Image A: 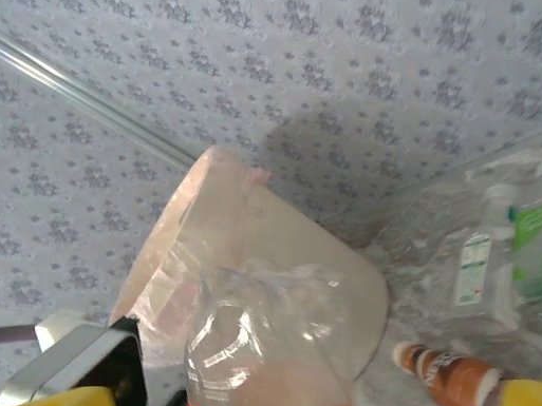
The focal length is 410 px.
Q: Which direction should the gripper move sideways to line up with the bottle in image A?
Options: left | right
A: right
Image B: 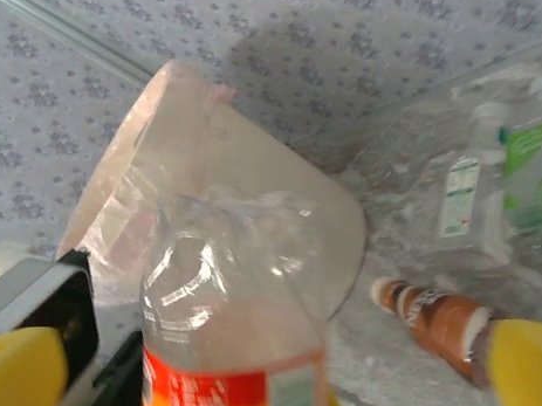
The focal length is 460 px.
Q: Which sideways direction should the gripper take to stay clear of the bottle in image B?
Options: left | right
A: left
